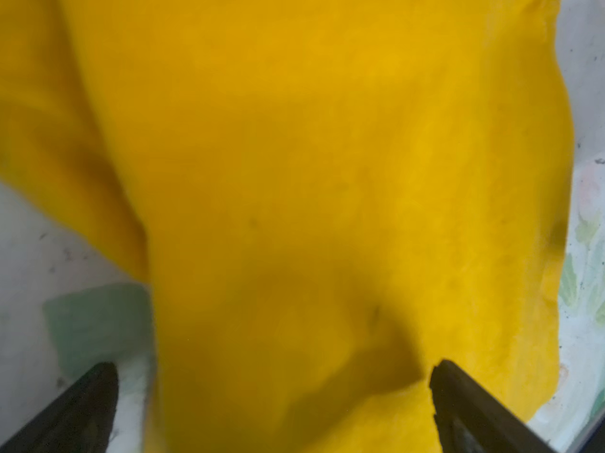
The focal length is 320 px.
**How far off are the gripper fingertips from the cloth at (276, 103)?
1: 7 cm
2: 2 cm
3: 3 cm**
1

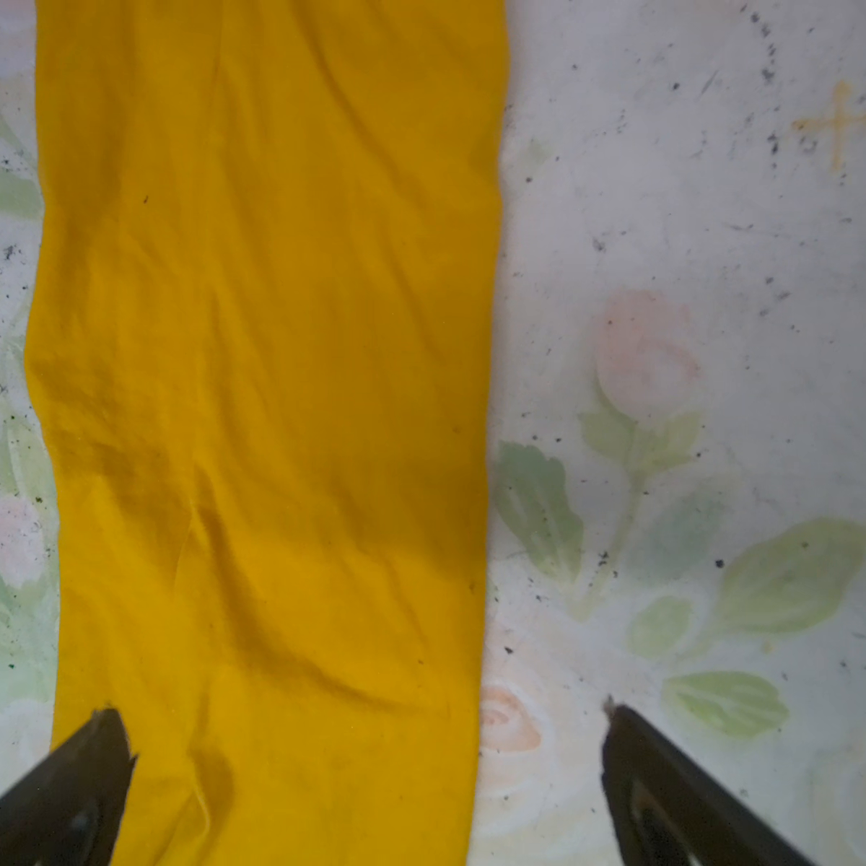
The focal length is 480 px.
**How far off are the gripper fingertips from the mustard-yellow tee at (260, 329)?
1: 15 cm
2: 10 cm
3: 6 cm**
1

